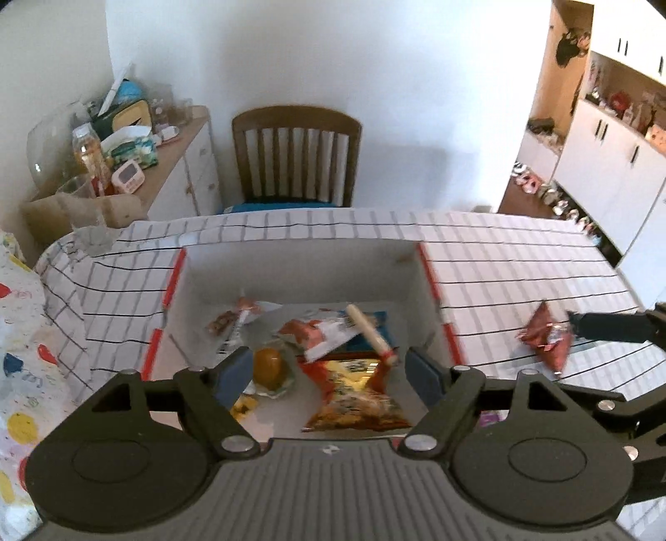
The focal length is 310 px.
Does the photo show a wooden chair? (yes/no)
yes

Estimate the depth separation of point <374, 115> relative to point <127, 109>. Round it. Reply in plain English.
The depth of point <374, 115> minus the depth of point <127, 109> comes out to 0.38 meters.

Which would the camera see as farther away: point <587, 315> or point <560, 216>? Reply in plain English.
Comparing how far point <587, 315> and point <560, 216> are from the camera, the farther is point <560, 216>.

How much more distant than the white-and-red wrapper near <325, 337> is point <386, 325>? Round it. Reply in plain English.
Taking the white-and-red wrapper near <325, 337> as the reference, point <386, 325> is farther away by 0.07 meters.

